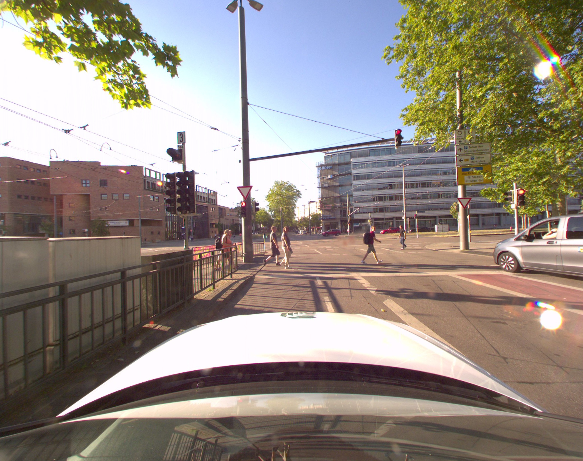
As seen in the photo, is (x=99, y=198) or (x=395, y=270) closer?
(x=395, y=270)

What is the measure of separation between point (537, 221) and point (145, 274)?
10143 mm

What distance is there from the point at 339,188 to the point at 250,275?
63.3 meters

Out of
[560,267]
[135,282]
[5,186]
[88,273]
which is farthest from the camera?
[5,186]

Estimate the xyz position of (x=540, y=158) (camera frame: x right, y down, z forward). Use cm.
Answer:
(1335, -381, 1187)

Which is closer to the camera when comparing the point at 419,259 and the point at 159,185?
the point at 419,259

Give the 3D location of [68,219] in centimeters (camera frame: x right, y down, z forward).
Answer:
(-5667, -236, 5449)

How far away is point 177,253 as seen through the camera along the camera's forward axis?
4.31 metres

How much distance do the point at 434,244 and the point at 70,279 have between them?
2271cm

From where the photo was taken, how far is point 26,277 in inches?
79.7

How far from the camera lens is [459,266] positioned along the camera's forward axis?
28.3ft

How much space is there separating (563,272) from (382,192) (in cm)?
6033

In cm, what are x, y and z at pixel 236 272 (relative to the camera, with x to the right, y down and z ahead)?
(-222, 161, 820)

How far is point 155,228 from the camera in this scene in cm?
6110

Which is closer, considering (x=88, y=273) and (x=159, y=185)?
(x=88, y=273)

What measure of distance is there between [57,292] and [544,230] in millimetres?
10723

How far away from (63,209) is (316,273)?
75529 millimetres

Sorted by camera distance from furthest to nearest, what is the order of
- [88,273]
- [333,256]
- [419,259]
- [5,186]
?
[5,186] > [333,256] > [419,259] > [88,273]

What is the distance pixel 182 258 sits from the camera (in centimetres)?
421

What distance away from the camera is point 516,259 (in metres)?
7.19

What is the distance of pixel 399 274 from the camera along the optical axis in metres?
7.43

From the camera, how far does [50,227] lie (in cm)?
4912

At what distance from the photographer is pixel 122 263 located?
10.0ft
